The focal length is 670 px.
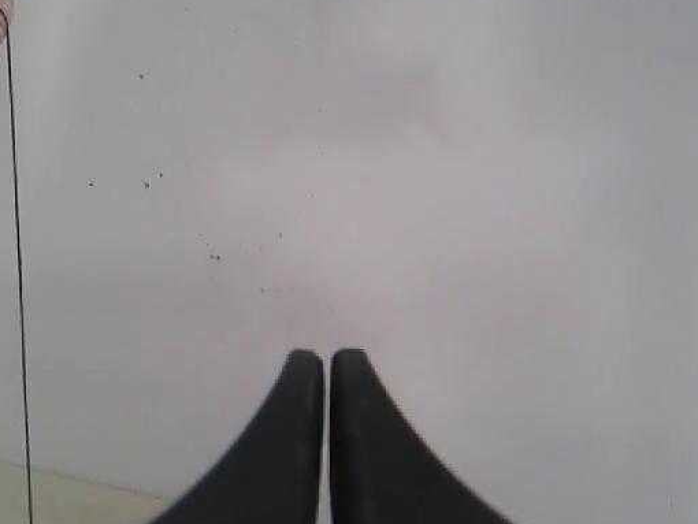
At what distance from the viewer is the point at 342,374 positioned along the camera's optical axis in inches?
4.28

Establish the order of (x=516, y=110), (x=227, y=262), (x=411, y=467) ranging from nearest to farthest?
(x=411, y=467)
(x=516, y=110)
(x=227, y=262)

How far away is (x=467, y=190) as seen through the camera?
71.9 centimetres

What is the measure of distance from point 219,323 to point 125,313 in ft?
0.482

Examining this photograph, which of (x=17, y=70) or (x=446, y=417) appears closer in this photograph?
(x=446, y=417)

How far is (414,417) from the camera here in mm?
770

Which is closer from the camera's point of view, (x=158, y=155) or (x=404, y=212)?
(x=404, y=212)

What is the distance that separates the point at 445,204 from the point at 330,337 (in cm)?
20.7

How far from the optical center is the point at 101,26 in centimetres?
87.2

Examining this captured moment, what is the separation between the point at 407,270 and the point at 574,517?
30.2cm

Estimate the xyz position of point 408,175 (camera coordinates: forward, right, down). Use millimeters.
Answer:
(741, 66, -95)

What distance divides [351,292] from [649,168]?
1.105ft

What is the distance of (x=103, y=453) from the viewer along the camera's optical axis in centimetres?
94.9

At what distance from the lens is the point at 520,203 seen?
2.299 feet

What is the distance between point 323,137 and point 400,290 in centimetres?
19.7

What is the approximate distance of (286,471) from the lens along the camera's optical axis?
79 millimetres

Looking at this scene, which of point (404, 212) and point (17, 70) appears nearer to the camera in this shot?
point (404, 212)

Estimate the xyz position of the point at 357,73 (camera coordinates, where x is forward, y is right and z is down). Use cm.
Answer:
(75.0, 1.0, -21.3)

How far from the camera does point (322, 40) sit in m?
0.760

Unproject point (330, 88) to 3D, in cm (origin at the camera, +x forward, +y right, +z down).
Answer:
(76.3, -2.1, -20.0)

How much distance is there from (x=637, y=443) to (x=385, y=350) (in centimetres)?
26.8

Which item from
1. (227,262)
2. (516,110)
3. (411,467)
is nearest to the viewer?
(411,467)

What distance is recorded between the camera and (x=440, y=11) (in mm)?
709
